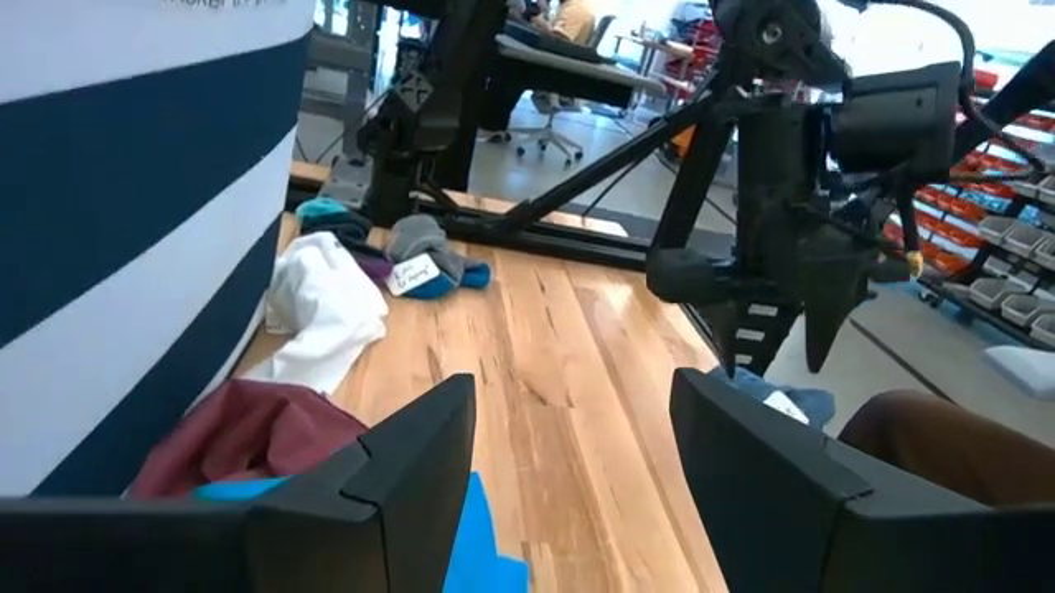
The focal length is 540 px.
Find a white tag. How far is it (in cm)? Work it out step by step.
Position in the image: (412, 272)
Endpoints: (388, 284), (432, 262)
Apparent size = √((432 − 388)² + (284 − 262)²) = 49 px
True size ≈ 4.8 cm
Depth = focal length × true size ÷ apparent size = 540 × 4.8 ÷ 49 = 52.9 cm
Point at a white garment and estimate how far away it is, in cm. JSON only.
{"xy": [327, 307], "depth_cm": 39.1}
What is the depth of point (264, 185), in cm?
32.2
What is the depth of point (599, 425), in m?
0.425
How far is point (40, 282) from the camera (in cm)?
14.7
